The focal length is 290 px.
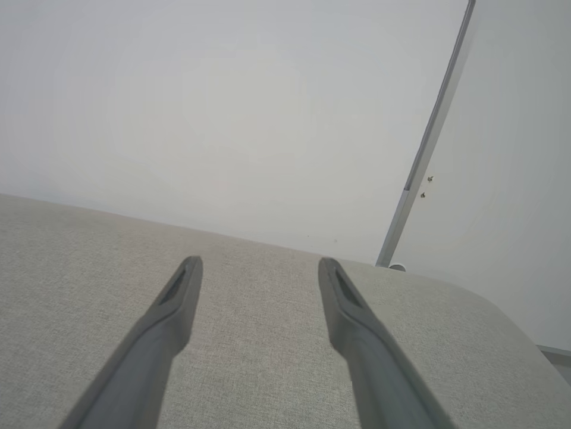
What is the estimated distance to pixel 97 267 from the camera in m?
0.317

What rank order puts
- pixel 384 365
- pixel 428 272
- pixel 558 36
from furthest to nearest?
pixel 428 272 → pixel 558 36 → pixel 384 365

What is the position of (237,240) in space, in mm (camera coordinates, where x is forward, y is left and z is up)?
(456, 76, -41)

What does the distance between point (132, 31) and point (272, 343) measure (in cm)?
57.6

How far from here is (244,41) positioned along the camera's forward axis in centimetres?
51.6

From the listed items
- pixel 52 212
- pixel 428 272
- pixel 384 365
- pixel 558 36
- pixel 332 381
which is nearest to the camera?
pixel 384 365

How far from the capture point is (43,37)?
50.4cm

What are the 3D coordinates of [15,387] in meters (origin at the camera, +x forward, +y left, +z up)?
(0.189, 0.197, -0.127)

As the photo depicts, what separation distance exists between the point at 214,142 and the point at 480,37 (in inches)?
21.10

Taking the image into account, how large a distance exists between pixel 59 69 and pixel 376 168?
0.660 meters

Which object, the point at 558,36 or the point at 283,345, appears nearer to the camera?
the point at 283,345

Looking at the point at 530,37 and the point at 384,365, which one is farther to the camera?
the point at 530,37

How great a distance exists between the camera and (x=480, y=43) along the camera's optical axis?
56.9cm

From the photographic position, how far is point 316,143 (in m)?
0.585

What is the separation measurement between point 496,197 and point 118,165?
0.840m

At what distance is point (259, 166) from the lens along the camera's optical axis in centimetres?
60.5

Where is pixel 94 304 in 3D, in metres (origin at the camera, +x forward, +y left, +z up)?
(0.269, 0.187, -0.088)

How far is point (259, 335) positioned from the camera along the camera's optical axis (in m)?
0.280

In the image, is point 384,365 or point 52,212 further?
point 52,212

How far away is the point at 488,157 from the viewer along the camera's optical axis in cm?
65.9

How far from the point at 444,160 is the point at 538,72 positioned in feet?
0.744

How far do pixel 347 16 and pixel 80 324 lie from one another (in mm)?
582

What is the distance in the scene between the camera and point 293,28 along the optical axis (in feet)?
1.676
